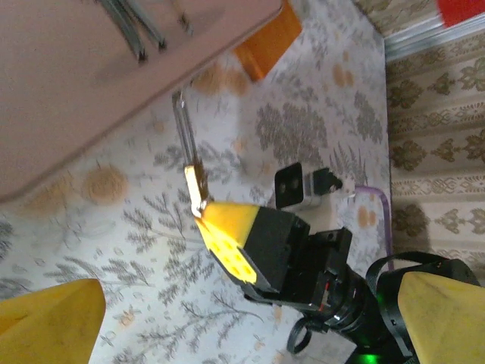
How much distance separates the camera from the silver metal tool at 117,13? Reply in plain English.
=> Looks like 13.7 centimeters.
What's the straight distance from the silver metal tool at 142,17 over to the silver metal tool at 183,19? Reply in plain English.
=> Close to 2.6 centimeters.
